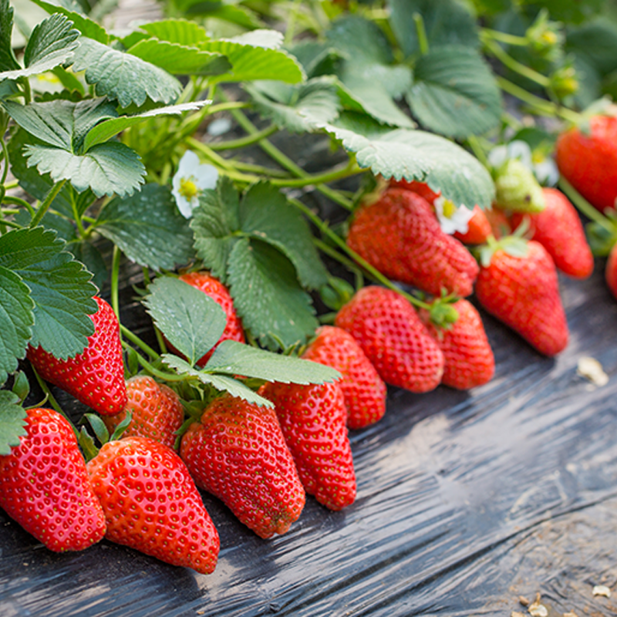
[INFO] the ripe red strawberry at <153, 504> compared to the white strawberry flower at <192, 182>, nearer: the ripe red strawberry
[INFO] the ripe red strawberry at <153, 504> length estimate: 5.2 cm
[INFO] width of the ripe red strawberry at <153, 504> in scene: 3.2 cm
